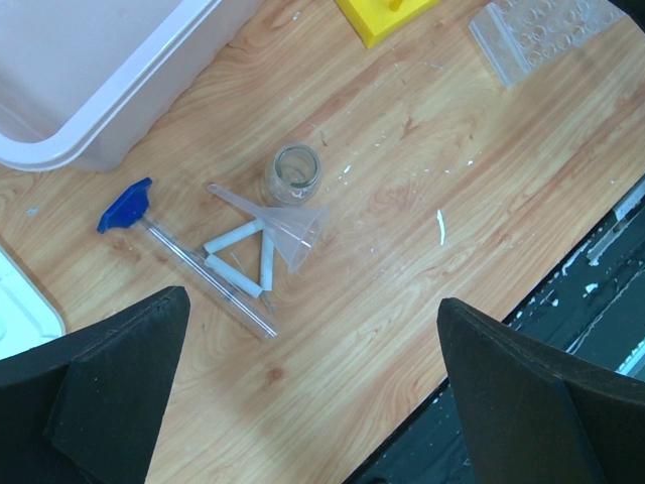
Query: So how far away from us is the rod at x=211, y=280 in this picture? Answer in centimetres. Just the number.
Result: 37.0
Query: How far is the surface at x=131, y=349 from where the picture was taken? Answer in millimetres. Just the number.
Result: 103
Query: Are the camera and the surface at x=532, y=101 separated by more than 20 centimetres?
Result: Yep.
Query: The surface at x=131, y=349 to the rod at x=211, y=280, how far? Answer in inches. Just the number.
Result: 10.7
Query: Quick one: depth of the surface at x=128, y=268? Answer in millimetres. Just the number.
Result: 365
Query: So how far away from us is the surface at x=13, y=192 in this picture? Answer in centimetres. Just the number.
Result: 35.2
